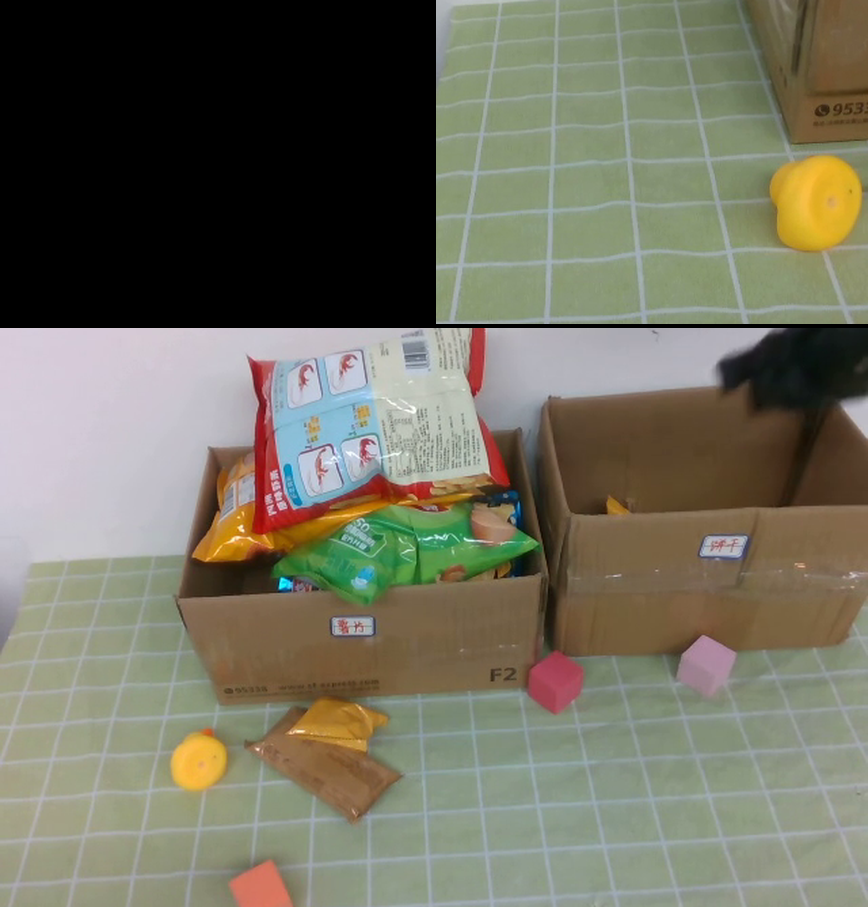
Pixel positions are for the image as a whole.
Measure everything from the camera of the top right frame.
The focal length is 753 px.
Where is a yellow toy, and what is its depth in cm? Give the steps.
Position in the image: (816, 203)
Edge pixels: (810, 157), (826, 248)
Span in pixels = sqrt((826 - 810)**2 + (248 - 157)**2) = 92 px
Actual span ~ 5.2 cm
Depth = focal length * actual span / span in pixels = 753 * 5.2 / 92 = 42.6 cm
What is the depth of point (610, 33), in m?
0.644
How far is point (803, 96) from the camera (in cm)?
48.2
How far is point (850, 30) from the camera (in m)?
0.449
